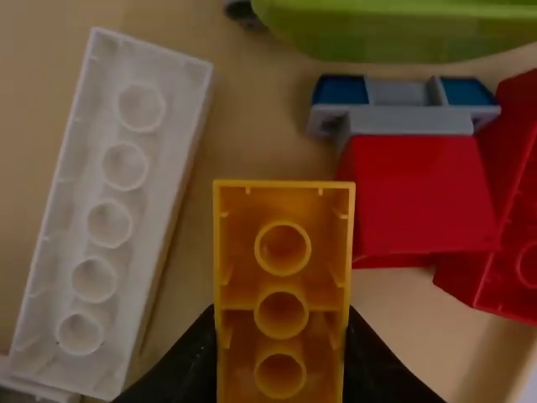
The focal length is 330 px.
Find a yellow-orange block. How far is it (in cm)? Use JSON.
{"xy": [283, 253], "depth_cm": 8.5}
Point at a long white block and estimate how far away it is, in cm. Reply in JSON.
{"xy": [118, 193], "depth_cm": 9.2}
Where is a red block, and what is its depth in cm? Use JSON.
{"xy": [415, 197], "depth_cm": 7.8}
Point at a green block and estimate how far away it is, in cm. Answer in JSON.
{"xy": [403, 28], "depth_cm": 6.2}
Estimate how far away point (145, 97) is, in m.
0.091
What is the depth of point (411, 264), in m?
0.105
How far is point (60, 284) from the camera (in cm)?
9.3
